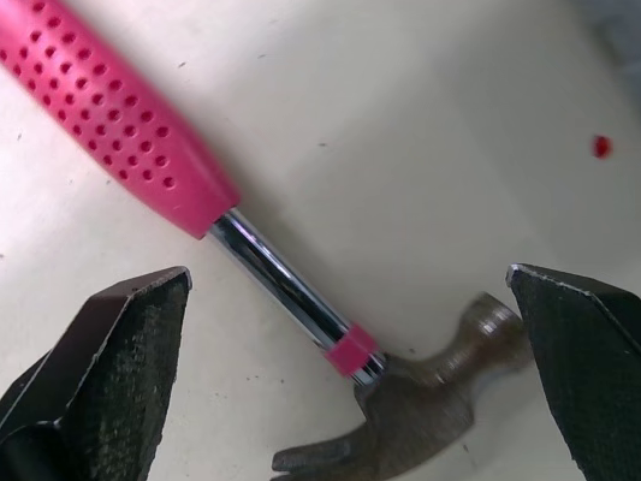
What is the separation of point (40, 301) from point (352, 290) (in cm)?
7.9

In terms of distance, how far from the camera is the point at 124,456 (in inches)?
2.58

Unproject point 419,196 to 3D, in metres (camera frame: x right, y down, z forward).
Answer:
(0.024, -0.011, 0.117)

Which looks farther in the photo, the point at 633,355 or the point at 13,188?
the point at 13,188

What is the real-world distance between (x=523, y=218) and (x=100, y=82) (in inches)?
4.19

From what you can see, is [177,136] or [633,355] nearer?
[633,355]

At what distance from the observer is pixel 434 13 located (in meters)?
0.11

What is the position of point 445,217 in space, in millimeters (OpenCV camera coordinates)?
(31, -6, 118)

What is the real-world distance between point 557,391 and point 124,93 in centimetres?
11.0

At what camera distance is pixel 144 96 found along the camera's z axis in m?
0.11

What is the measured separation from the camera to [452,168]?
0.12 meters

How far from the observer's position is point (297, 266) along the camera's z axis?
0.381 feet

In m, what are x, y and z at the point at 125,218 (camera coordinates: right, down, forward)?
(-0.049, -0.006, 0.115)

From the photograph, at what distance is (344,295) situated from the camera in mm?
117

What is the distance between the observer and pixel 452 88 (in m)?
0.12

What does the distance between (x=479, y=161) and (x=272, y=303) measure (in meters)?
0.06

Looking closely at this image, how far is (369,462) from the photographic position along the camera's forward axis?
0.391 ft

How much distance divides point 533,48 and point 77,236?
12.0 cm

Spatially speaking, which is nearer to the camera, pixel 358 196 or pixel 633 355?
pixel 633 355

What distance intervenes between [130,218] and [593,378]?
0.10m

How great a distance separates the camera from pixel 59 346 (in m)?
0.06
